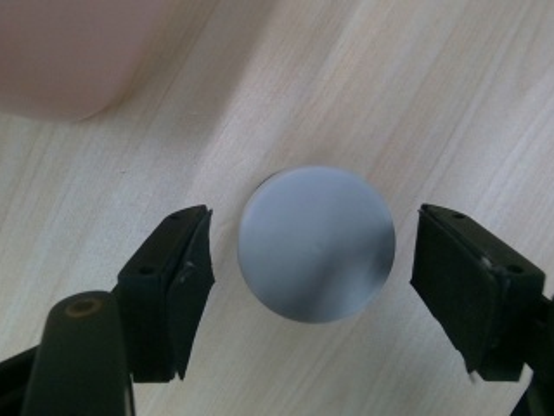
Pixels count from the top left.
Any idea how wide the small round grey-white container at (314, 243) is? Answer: The small round grey-white container at (314, 243): about 39 mm.
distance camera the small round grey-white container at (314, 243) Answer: Estimated at 91 mm.
